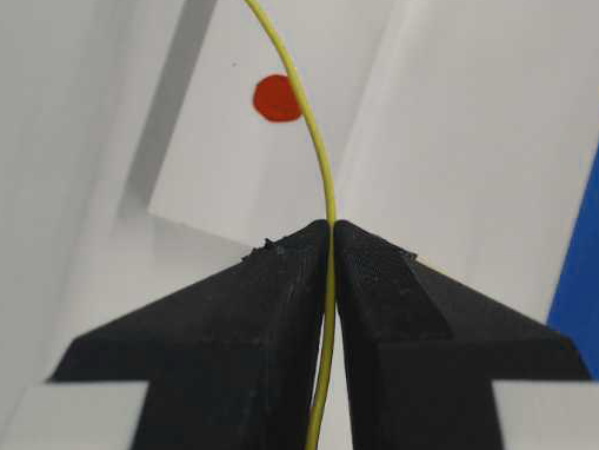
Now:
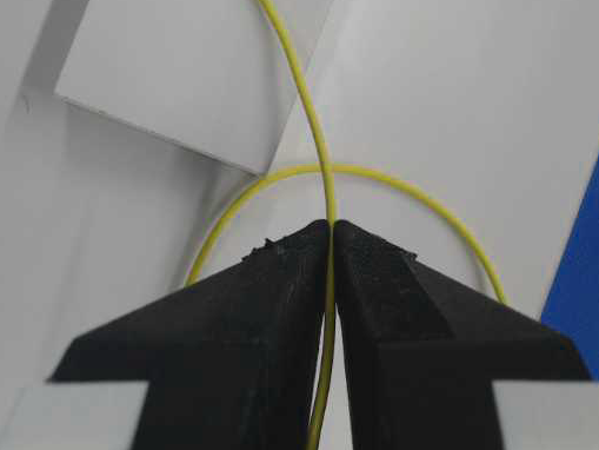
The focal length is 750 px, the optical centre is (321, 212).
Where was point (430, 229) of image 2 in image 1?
hidden
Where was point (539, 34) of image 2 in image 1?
[520, 133]
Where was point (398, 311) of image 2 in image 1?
on the gripper
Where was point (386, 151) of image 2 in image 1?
[403, 235]
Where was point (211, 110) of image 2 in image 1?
[264, 217]
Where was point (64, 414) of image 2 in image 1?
on the gripper
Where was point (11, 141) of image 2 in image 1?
[114, 248]
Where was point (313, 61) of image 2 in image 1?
[341, 169]
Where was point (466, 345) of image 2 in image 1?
on the gripper
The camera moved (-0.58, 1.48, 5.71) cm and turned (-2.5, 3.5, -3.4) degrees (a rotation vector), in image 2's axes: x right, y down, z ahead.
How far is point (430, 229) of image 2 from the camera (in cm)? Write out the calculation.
In image 1: hidden, so can't triangulate
Depth ≈ 21.3 cm
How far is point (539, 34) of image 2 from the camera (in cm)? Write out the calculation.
In image 1: (520, 133)
Lens distortion: small
Without the rotation = (520, 133) rotated by (2.5, -3.5, 3.4) degrees = (478, 112)
Parallax in y = 112 - 34 = 78 px
Pixels from centre = 112 - 212 = -100 px
Depth = (focal length * move down - pixels from centre * move ahead) / parallax = (750 * 1.48 - (-100) * 5.71) / 78 = (1110 - (-571)) / 78 = 1681 / 78 = 21.6 cm
